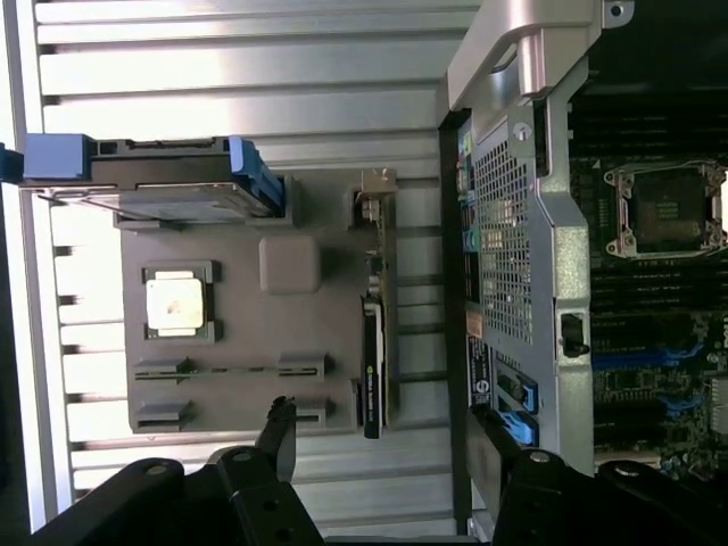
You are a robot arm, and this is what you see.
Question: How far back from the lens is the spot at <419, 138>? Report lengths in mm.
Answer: about 363 mm

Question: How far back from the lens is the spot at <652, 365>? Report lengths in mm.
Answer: about 357 mm

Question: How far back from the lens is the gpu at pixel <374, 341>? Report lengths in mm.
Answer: about 285 mm

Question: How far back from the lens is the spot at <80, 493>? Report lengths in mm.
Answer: about 367 mm

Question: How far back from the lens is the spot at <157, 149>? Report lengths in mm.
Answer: about 206 mm

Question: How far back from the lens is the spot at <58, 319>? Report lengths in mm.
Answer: about 361 mm

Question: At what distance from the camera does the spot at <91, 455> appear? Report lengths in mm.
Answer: about 365 mm

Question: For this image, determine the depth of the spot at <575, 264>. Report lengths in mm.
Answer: about 199 mm

